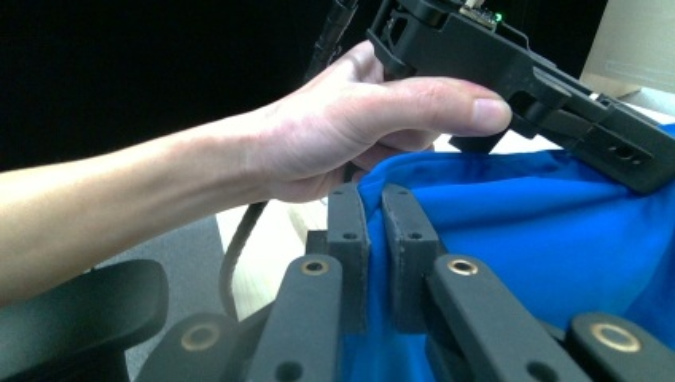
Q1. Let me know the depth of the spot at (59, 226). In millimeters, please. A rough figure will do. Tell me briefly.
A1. Depth: 175mm.

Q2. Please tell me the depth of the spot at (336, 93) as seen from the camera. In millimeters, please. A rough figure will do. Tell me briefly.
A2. I'd estimate 139mm.

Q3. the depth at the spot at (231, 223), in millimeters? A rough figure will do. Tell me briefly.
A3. Around 406mm.

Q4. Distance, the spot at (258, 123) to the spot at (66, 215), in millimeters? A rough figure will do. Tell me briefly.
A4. Approximately 110mm.

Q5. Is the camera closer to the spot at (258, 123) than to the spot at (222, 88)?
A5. Yes.

